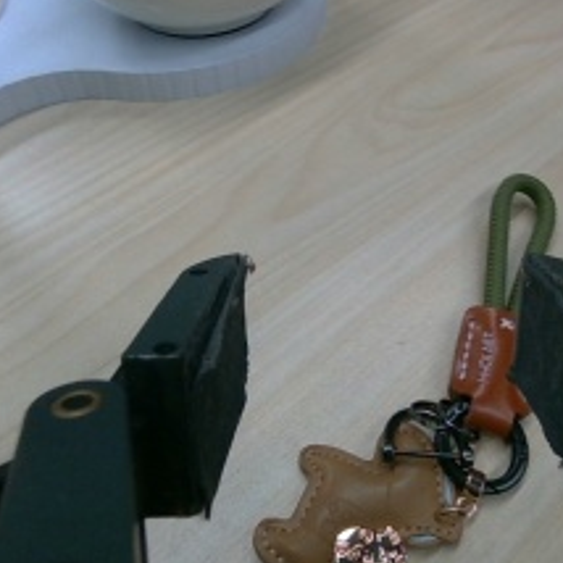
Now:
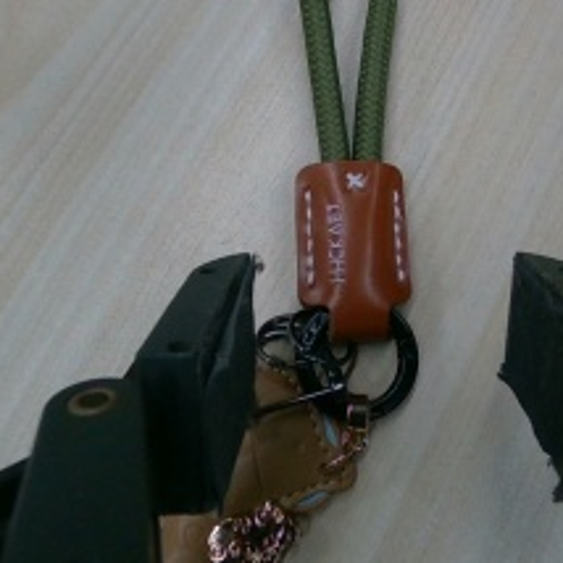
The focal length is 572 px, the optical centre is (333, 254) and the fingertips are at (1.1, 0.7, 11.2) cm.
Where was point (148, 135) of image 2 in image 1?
[367, 263]
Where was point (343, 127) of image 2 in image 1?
[504, 292]
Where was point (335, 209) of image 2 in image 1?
[490, 336]
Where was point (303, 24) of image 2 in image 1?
[490, 227]
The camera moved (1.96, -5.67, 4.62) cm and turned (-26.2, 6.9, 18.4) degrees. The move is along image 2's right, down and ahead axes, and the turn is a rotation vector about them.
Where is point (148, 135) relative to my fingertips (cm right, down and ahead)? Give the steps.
Same point in image 1: (367, 263)
Lens distortion: small
Without the rotation = (367, 263) rotated by (26.2, -6.9, -18.4) degrees = (254, -13)
Disparity in y = -13 - 135 = -148 px
Pixels from centre = -13 - 254 = -267 px
Depth = (focal length * move down - pixels from centre * move ahead) / disparity = (572 * (-5.67) - (-267) * 4.62) / (-148) = (-3243.24 - (-1233.54)) / (-148) = -2009.7 / (-148) = 13.6 cm
Right of the camera = (x - centre x) * depth / focal length = (148 - 333) * 13.6 / 572 = -4.4 cm
Down from the camera = (y - centre y) * depth / focal length = (135 - 254) * 13.6 / 572 = -2.8 cm
Offset = (right, down, depth) - fingertips = (-4.4, -2.8, 13.6) - (1.1, 0.7, 11.2) = (-5.5, -3.5, 2.4) cm
Would the fingertips close on that exact spot? no
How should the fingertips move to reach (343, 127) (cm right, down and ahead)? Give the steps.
Same point in image 1: (504, 292)
Lens distortion: small
Without the rotation = (504, 292) rotated by (26.2, -6.9, -18.4) degrees = (403, -26)
Disparity in y = -26 - 127 = -153 px
Pixels from centre = -26 - 254 = -280 px
Depth = (focal length * move down - pixels from centre * move ahead) / disparity = (572 * (-5.67) - (-280) * 4.62) / (-153) = (-3243.24 - (-1293.6)) / (-153) = -1949.64 / (-153) = 12.7 cm
Right of the camera = (x - centre x) * depth / focal length = (343 - 333) * 12.7 / 572 = 0.2 cm
Down from the camera = (y - centre y) * depth / focal length = (127 - 254) * 12.7 / 572 = -2.8 cm
Offset = (right, down, depth) - fingertips = (0.2, -2.8, 12.7) - (1.1, 0.7, 11.2) = (-0.9, -3.5, 1.5) cm
Would the fingertips close on that exact spot? no
